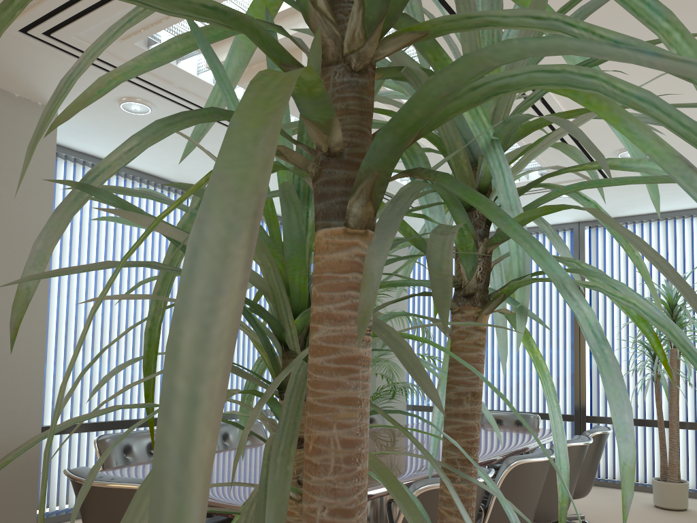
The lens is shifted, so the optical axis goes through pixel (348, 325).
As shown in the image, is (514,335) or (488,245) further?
(514,335)

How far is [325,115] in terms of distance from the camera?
40 centimetres

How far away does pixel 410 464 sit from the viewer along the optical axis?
343cm

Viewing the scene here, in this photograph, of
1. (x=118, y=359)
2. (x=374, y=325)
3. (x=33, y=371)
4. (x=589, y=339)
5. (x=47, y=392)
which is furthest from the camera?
(x=118, y=359)

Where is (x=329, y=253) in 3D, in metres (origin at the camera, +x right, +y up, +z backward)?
(-0.01, 0.05, -0.44)

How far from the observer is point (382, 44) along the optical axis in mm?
441

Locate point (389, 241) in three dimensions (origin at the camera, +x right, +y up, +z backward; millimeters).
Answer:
(30, 62, -443)

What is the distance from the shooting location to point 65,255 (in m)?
5.00

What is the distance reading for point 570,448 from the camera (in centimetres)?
375

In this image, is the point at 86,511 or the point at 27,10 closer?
the point at 86,511

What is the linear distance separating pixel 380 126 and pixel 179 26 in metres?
2.97

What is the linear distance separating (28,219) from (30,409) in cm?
126

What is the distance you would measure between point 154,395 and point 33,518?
189 cm

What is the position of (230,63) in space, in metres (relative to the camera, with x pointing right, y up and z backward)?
(-0.14, 0.30, -0.70)

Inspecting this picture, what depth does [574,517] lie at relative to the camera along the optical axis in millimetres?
4910

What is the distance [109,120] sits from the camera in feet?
14.3

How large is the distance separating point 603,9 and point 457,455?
3.03 metres

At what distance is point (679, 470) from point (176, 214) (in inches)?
217

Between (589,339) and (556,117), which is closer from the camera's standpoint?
(556,117)

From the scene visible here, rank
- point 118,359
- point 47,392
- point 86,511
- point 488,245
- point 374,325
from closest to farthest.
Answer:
point 374,325 → point 488,245 → point 86,511 → point 47,392 → point 118,359

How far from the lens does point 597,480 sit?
6782 millimetres

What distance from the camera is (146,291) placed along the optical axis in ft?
18.5

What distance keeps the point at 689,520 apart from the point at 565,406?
2.06 meters
